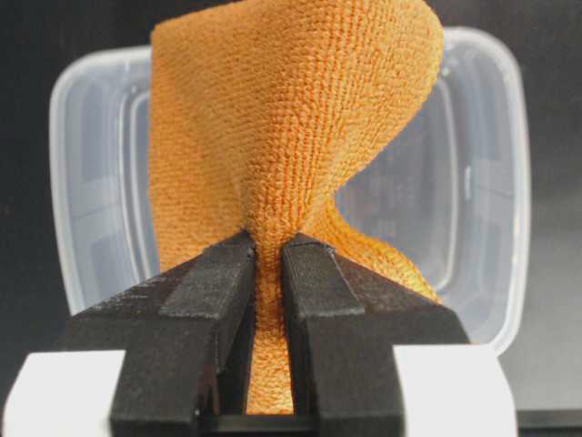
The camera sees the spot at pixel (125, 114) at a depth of 261 mm.
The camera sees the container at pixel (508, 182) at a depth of 254 mm.
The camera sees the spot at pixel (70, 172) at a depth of 262 mm.
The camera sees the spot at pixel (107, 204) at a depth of 271 mm.
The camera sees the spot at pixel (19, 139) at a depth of 282 mm.
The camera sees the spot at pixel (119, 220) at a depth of 275 mm.
